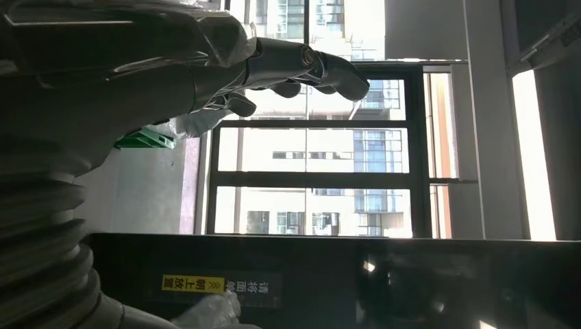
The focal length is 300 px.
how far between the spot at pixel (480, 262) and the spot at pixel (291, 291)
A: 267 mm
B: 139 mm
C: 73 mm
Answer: A: 267 mm
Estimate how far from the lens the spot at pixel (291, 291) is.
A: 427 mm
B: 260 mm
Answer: A: 427 mm
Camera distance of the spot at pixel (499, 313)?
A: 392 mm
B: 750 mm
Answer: A: 392 mm
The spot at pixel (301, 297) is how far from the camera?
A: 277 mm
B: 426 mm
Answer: B: 426 mm
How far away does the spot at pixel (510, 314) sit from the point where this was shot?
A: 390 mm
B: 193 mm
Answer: A: 390 mm
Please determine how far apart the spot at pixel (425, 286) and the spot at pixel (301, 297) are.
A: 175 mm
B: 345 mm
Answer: A: 175 mm
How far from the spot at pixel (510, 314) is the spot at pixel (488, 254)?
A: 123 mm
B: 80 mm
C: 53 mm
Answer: B: 80 mm
